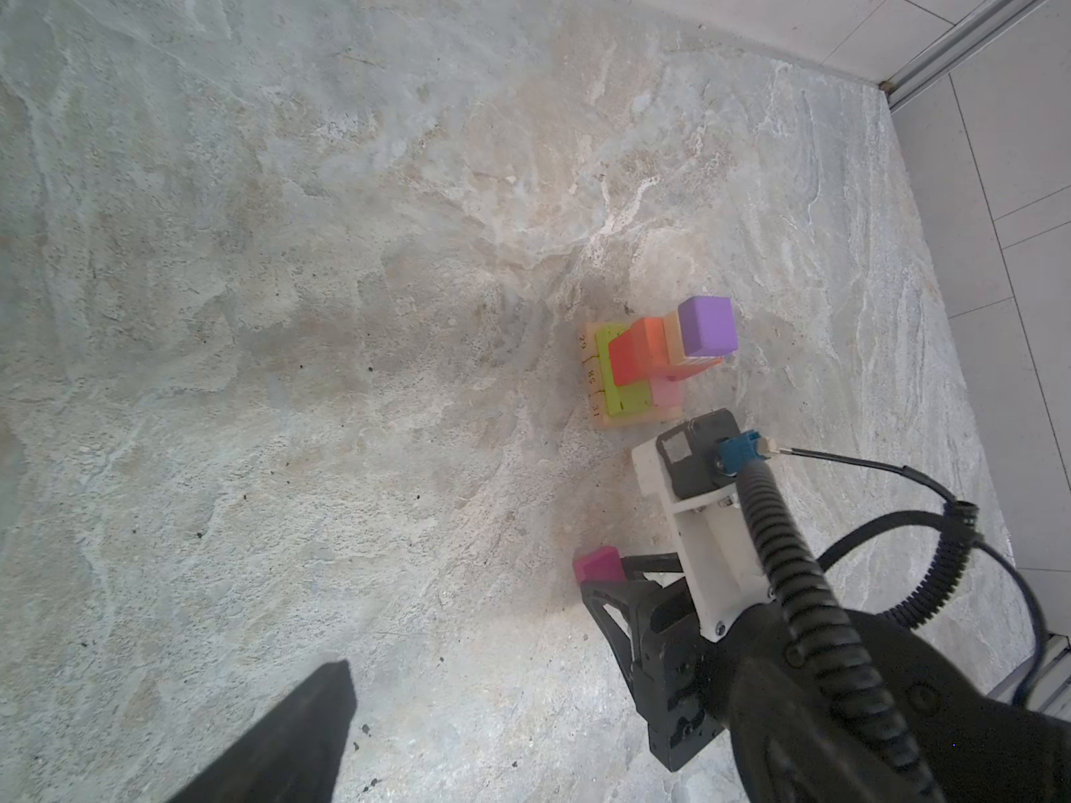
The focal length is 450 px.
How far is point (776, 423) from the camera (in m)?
0.423
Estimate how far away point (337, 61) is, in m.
0.302
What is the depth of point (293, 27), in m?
0.293
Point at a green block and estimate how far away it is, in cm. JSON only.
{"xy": [628, 399], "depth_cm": 32.4}
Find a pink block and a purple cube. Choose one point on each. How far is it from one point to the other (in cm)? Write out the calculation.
Pink block: at (601, 564), depth ≈ 31.3 cm
Purple cube: at (709, 332), depth ≈ 26.4 cm
Gap in the image plane ≈ 15.3 cm
Depth gap = 31.3 - 26.4 = 4.9 cm
Straight-line distance = sqrt(gap in the image plane^2 + depth gap^2) = sqrt(15.3^2 + 4.9^2) = 16.1 cm
